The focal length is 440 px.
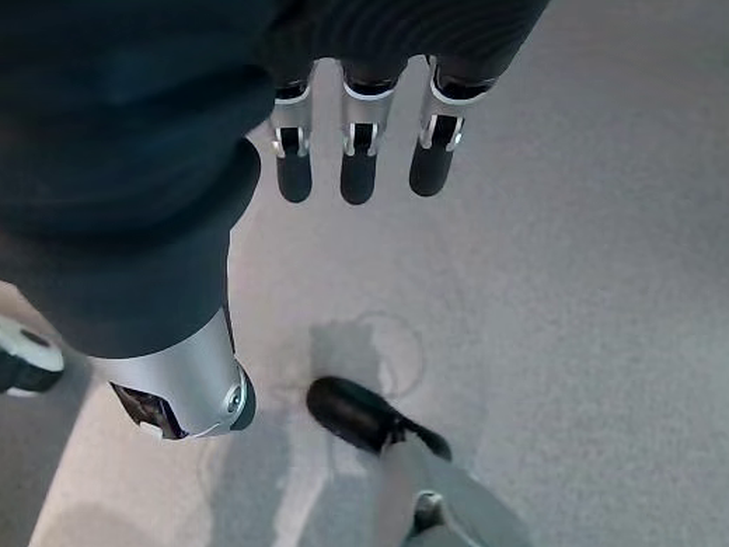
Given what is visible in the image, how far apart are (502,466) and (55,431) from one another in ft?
1.93

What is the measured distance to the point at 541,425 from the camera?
1.877 ft

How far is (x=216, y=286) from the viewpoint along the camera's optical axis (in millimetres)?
101

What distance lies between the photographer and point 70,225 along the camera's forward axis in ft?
0.23

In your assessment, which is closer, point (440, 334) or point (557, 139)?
point (440, 334)

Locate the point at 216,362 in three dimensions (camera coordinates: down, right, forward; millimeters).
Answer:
(27, -45, 129)

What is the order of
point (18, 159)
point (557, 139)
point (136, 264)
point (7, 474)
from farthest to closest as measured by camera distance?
point (557, 139)
point (7, 474)
point (136, 264)
point (18, 159)

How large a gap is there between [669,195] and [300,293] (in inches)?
20.64

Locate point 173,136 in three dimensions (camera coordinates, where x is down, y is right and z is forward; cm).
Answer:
(-2.1, -2.9, 6.4)

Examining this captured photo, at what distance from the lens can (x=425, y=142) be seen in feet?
0.55

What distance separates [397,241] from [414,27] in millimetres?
564

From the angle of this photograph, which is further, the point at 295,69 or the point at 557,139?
the point at 557,139

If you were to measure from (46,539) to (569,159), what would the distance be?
0.88m

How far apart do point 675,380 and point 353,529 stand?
0.43 meters

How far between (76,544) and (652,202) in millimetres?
890

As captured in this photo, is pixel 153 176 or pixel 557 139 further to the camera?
pixel 557 139

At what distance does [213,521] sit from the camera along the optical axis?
0.53 meters

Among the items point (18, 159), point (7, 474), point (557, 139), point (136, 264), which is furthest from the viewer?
point (557, 139)

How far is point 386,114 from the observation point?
0.554ft

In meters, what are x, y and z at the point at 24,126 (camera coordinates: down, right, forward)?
(-0.020, -0.046, 0.055)

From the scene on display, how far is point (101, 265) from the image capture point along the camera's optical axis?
0.07 metres

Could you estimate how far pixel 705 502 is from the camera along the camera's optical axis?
549mm

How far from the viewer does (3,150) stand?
0.186 ft
